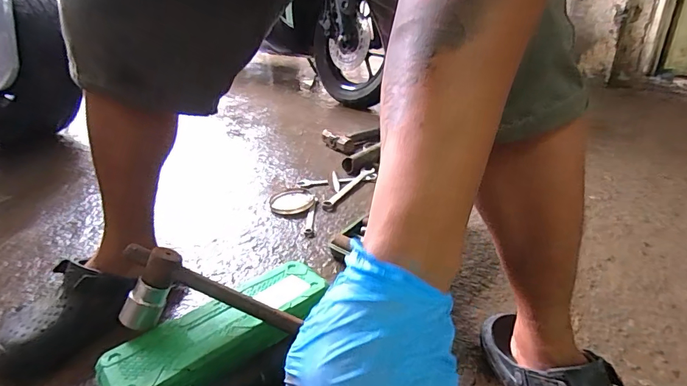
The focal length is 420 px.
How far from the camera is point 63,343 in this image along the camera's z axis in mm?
586

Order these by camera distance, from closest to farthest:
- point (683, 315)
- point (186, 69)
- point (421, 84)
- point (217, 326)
point (421, 84)
point (186, 69)
point (217, 326)
point (683, 315)

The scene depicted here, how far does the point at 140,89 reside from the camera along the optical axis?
0.455 m

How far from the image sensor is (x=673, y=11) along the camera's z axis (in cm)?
162.5

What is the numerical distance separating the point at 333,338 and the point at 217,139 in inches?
56.10

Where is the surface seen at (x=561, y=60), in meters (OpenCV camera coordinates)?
(0.162, -0.098, 0.307)

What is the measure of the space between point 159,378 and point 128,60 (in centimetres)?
33.9

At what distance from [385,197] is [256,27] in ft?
1.163

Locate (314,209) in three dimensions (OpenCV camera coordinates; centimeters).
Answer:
(-6.7, 3.7, 96.5)

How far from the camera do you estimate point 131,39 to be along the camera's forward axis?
1.407 feet

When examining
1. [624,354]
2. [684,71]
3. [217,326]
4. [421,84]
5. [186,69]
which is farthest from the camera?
[684,71]

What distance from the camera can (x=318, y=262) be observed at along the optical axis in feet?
2.604

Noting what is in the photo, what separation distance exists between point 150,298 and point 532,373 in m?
0.454

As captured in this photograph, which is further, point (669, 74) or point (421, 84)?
point (669, 74)

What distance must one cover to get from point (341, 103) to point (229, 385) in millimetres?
1378

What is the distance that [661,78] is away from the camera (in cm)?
171.1

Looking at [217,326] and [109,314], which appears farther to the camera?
[109,314]

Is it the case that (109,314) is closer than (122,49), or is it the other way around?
(122,49)

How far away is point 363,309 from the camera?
8.01 inches

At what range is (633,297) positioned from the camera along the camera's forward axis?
27.06 inches

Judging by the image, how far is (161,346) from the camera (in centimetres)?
49.4

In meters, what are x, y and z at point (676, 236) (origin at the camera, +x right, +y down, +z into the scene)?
(0.697, 0.091, 0.870)

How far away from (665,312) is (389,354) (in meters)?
0.688
